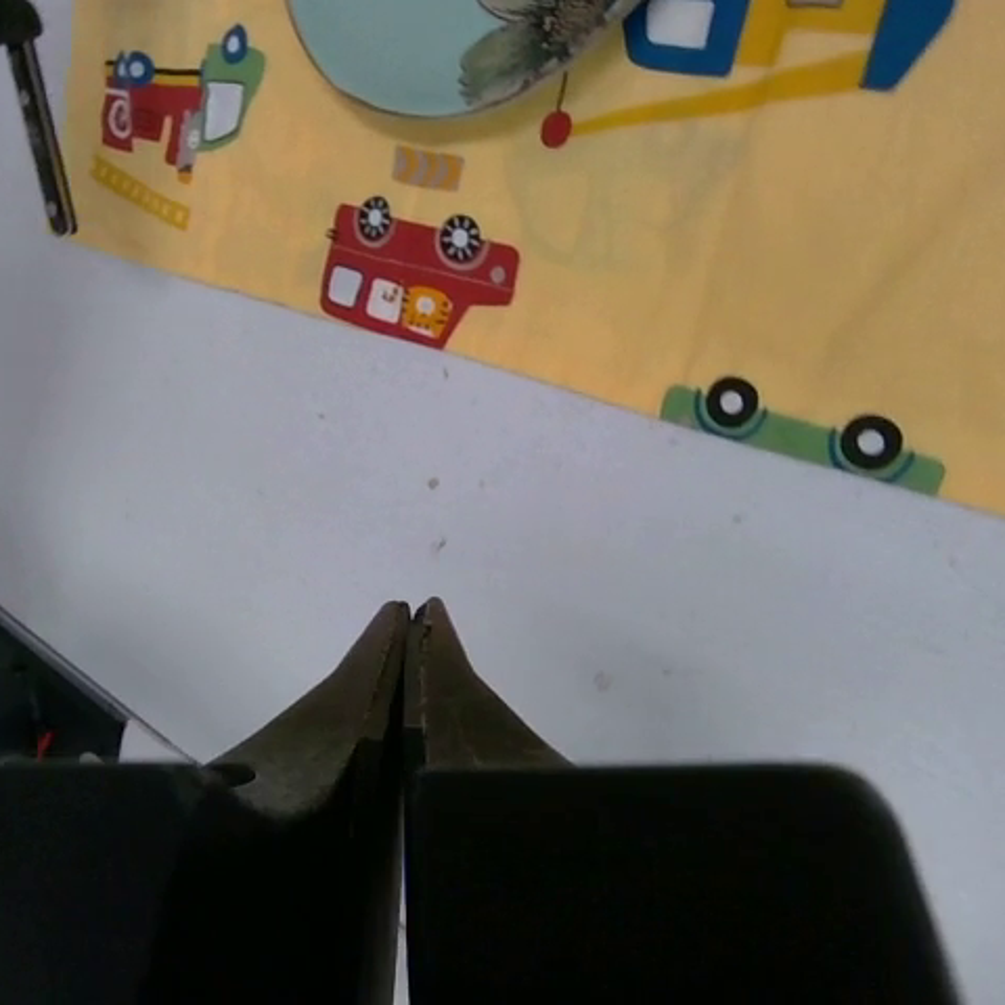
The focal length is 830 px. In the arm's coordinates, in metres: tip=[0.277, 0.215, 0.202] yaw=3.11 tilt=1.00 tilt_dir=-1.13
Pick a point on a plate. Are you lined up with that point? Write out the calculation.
Plate: pixel (409, 57)
Where the gripper would land if lowered vertically: (716, 548)
Error right in the image ≈ -0.115 m
Error up in the image ≈ 0.195 m
Image right, in the arm's axes = (cos(yaw), sin(yaw)) = (cos(3.11), sin(3.11)) = (-1.000, 0.032)
Image up, in the arm's axes = (-sin(yaw), cos(yaw)) = (-0.032, -1.000)
Move = error right * image right + error up * image up = -0.115 * (-1.000, 0.032) + 0.195 * (-0.032, -1.000) = (0.109, -0.199) m
Target = tip + move = (0.277, 0.215) + (0.109, -0.199) = (0.386, 0.016) m
Length of the move = sqrt(0.109^2 + (-0.199)^2) = 0.227 m
Lined up (within 0.02 m)? 0.227 >= 0.02, so no
